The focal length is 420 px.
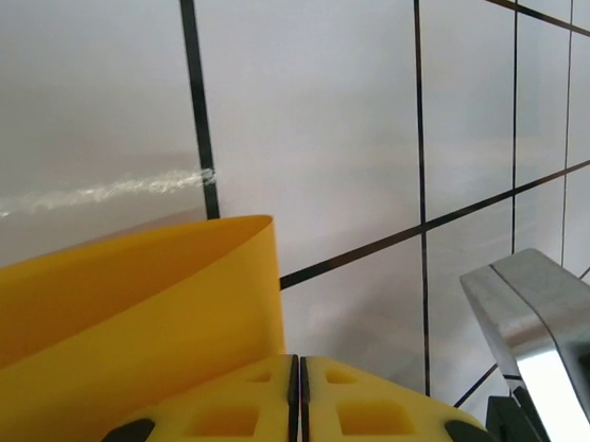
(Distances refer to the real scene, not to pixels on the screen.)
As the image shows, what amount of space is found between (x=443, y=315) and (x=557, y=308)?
108 mm

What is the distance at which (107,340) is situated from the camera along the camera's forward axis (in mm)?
73

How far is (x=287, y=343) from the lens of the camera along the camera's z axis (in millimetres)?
129

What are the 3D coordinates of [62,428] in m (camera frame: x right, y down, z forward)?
(-0.036, 0.033, 0.065)

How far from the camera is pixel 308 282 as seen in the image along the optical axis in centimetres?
13.3

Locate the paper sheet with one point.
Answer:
(117, 315)

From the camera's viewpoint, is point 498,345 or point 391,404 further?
point 498,345

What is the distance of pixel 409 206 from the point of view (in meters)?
0.17

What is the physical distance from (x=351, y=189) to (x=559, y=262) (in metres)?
0.26

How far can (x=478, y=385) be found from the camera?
0.761 ft

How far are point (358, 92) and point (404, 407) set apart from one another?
104 millimetres

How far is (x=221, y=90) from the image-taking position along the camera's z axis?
0.346ft

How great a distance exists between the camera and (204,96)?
0.10m

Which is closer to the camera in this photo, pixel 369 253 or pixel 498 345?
pixel 498 345

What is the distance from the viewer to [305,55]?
0.404 feet

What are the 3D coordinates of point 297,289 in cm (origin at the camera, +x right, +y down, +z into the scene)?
(0.1, 2.1, 13.0)

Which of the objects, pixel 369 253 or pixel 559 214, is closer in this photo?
pixel 369 253

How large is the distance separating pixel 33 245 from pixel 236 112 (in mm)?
56
